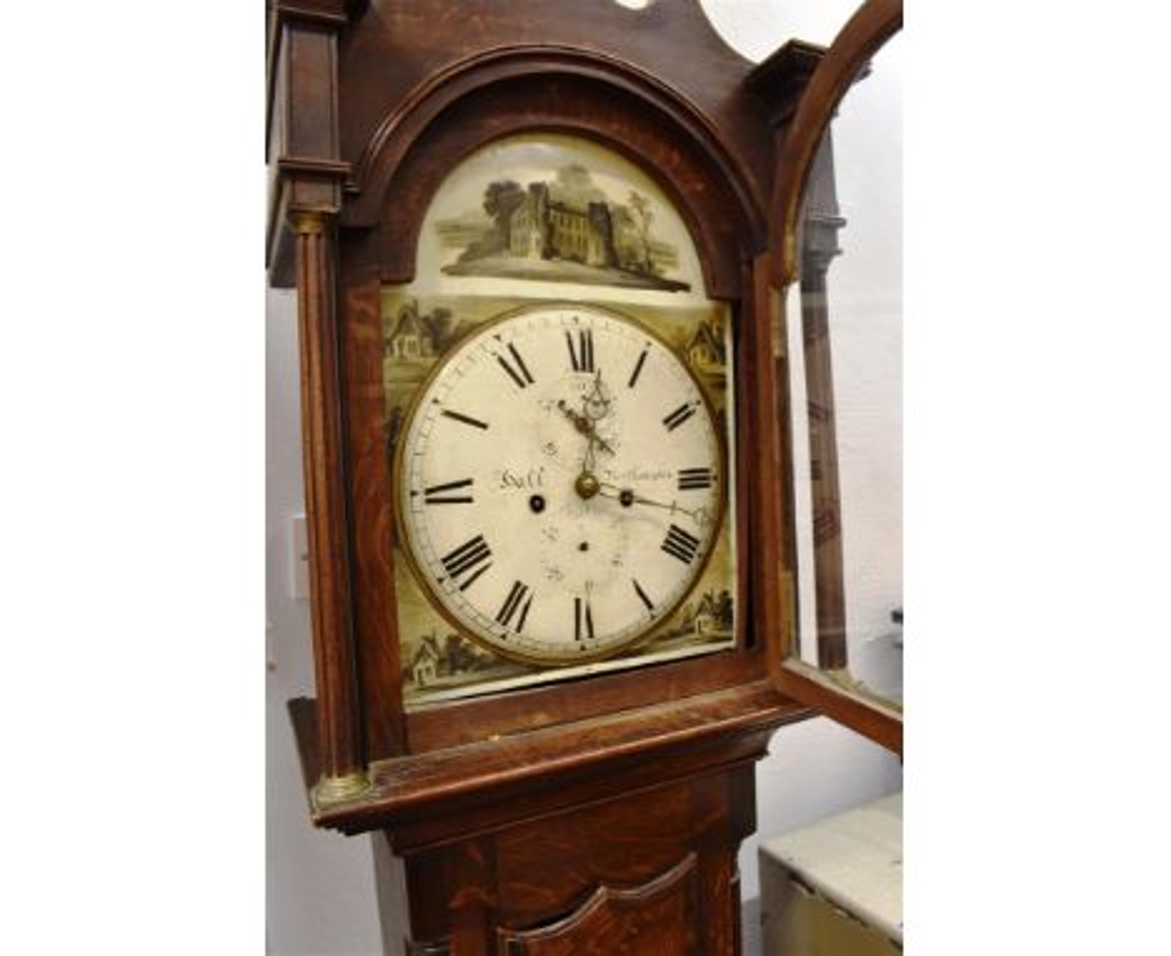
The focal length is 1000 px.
Question: From the camera, how far is the wooden column seen at (326,511)? Reply in plain English.
Answer: In this image, the depth of the wooden column seen at (326,511) is roughly 78.4 centimetres.

Question: Estimate, in the real 3D scene, the distance from the wooden column seen at (326,511) to the brass bezel seen at (406,536). Reply in plain English.
Answer: The wooden column seen at (326,511) and the brass bezel seen at (406,536) sit about 8.2 centimetres from each other.

Question: Roughly how far is the surface at (376,339) from the surface at (736,161) in the actual scene? Reply in plain English.
Answer: The straight-line distance between the surface at (376,339) and the surface at (736,161) is 38.2 centimetres.

